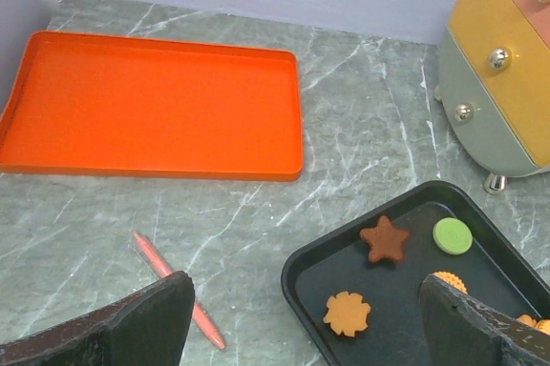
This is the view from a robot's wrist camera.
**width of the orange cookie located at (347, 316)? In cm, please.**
3.7

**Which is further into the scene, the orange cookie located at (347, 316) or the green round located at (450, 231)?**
green round

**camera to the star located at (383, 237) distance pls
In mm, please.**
429

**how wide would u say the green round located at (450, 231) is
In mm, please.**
43

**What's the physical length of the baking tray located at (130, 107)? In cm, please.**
32.6

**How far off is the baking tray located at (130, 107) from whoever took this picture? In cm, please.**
47.8

